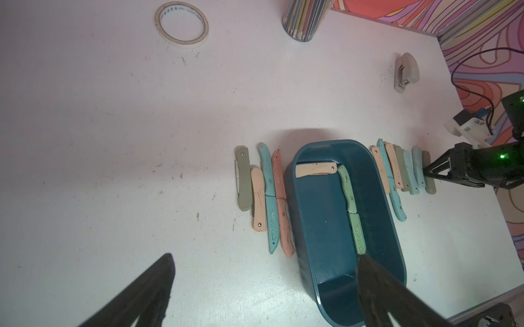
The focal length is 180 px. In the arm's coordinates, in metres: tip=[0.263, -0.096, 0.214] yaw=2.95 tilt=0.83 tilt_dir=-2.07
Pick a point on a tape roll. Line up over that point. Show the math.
Tape roll: at (184, 43)
Where the gripper would land: (221, 237)
Error right in the image ≈ -0.085 m
Error up in the image ≈ 0.308 m
Image right, in the arm's axes = (cos(yaw), sin(yaw)) = (cos(2.95), sin(2.95)) = (-0.982, 0.190)
Image up, in the arm's axes = (-sin(yaw), cos(yaw)) = (-0.190, -0.982)
Move = error right × image right + error up × image up = -0.085 × (-0.982, 0.190) + 0.308 × (-0.190, -0.982) = (0.025, -0.319) m
Target = tip + move = (0.263, -0.096) + (0.025, -0.319) = (0.288, -0.415) m
Distance to move = √(0.025² + (-0.319)²) = 0.320 m
Lined up to begin with (within 0.02 m)? 0.320 ≥ 0.02, so no
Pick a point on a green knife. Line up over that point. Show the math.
Green knife: at (349, 196)
Where the gripper would land: (221, 237)
Error right in the image ≈ 0.230 m
Error up in the image ≈ 0.063 m
Image right, in the arm's axes = (cos(yaw), sin(yaw)) = (cos(2.95), sin(2.95)) = (-0.982, 0.190)
Image up, in the arm's axes = (-sin(yaw), cos(yaw)) = (-0.190, -0.982)
Move = error right × image right + error up × image up = 0.230 × (-0.982, 0.190) + 0.063 × (-0.190, -0.982) = (-0.238, -0.018) m
Target = tip + move = (0.263, -0.096) + (-0.238, -0.018) = (0.025, -0.114) m
Distance to move = √((-0.238)² + (-0.018)²) = 0.239 m
Lined up to begin with (within 0.02 m)? 0.239 ≥ 0.02, so no
